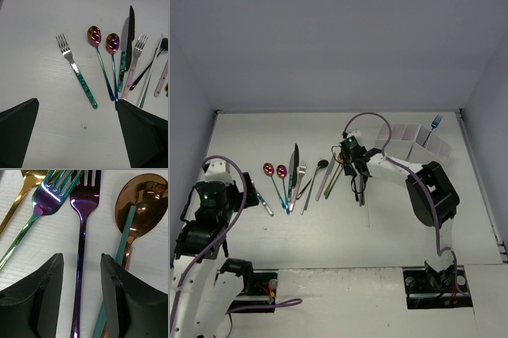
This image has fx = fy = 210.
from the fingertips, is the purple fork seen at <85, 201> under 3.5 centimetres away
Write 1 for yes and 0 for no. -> 0
